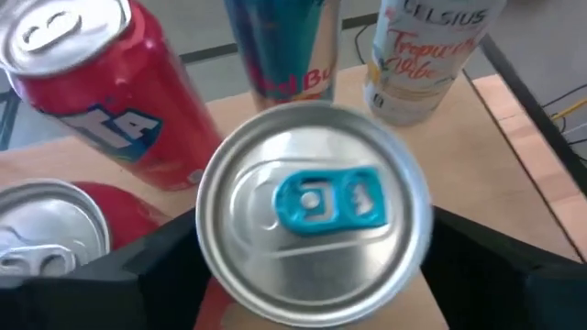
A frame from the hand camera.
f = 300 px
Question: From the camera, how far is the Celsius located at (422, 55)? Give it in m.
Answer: 0.158 metres

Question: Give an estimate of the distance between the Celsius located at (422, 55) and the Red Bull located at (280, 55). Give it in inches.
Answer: 3.2 inches

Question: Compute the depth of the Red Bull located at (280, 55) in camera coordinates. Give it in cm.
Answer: 13.2 centimetres

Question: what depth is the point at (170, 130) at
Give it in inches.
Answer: 6.0 inches

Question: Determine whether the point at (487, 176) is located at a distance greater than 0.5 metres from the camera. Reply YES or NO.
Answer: NO

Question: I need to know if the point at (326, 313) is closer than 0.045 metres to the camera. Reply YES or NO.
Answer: NO

